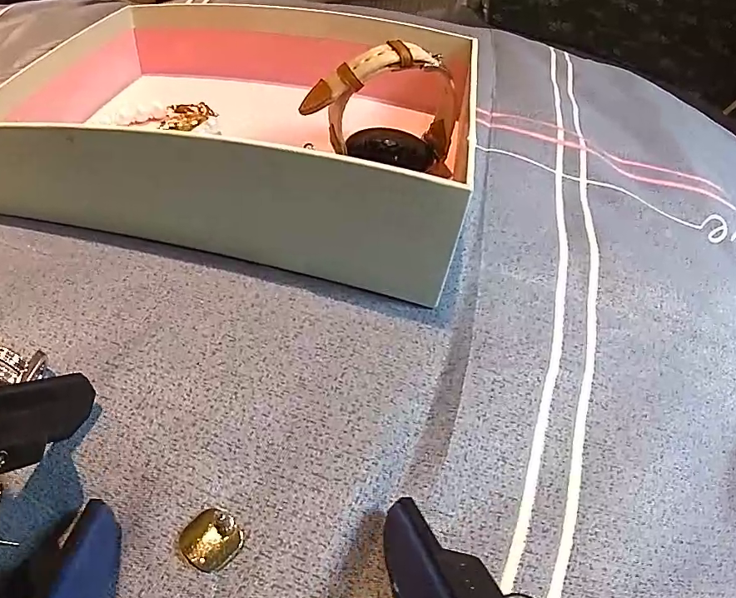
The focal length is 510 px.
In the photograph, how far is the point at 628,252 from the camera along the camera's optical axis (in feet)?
0.69

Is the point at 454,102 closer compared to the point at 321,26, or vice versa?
the point at 454,102

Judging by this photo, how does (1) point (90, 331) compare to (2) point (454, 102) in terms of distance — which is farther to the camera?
(2) point (454, 102)

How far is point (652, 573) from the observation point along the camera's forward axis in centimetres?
11.4

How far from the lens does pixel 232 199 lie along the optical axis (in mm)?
157

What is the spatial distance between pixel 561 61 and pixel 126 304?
1.253 feet

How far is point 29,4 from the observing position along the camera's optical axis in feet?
1.52

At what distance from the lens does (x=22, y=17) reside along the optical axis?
16.92 inches

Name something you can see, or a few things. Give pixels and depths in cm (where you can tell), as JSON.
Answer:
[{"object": "box", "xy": [216, 195], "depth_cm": 15.7}, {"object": "ring", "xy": [12, 363]}, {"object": "gold pendant", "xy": [210, 540], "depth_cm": 10.5}]

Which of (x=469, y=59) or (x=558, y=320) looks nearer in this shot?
(x=558, y=320)

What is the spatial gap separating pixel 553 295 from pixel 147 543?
6.20 inches

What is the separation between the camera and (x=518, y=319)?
0.568 feet

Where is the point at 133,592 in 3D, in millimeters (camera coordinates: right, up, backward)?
(-51, -67, -94)

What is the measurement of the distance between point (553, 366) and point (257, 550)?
4.26 inches

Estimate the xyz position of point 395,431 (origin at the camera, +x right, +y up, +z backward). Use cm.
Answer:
(0.8, -3.6, -13.7)

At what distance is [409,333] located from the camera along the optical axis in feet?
0.54

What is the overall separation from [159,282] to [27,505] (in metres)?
0.09

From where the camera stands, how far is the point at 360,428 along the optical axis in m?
0.14
